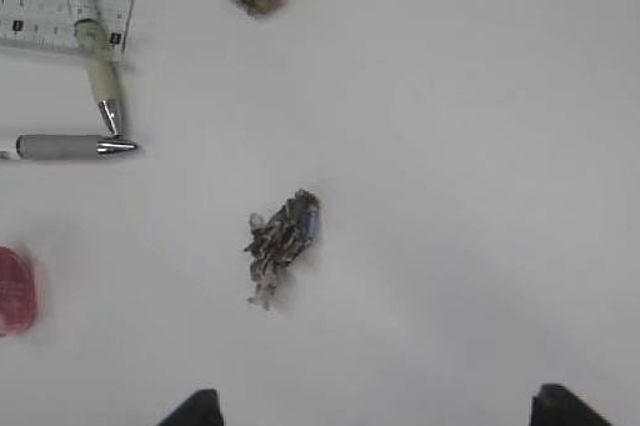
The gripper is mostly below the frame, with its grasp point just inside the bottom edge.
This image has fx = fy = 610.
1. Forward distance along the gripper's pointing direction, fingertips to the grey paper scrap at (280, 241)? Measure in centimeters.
That'd be 15.4 cm.
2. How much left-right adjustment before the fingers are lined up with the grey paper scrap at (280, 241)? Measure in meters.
It's 0.038 m left.
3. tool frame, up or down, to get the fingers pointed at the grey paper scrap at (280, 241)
Move the gripper down.
